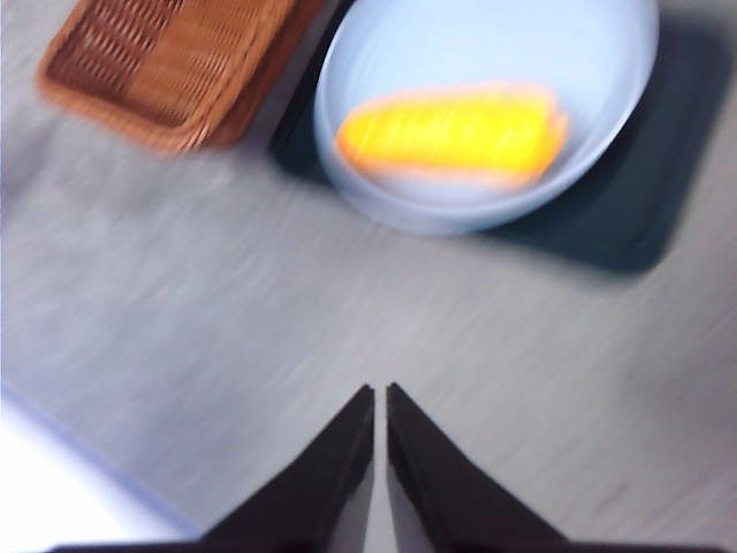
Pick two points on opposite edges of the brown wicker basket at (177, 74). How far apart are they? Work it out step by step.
Physical size ≈ 18.5 cm
Edges: (38, 76), (278, 76)
Size in pixels = 278 − 38 = 240 px
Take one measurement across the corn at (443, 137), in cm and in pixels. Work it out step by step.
Physical size ≈ 13.8 cm
Edges: (336, 137), (565, 137)
Size in pixels = 565 − 336 = 229 px
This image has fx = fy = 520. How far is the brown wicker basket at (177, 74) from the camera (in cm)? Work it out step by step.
Depth = focal length × physical size / size in pixels = 520 × 18.5 / 240 = 40.1 cm
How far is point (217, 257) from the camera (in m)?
0.375
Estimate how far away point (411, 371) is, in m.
0.303
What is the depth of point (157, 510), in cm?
32.9
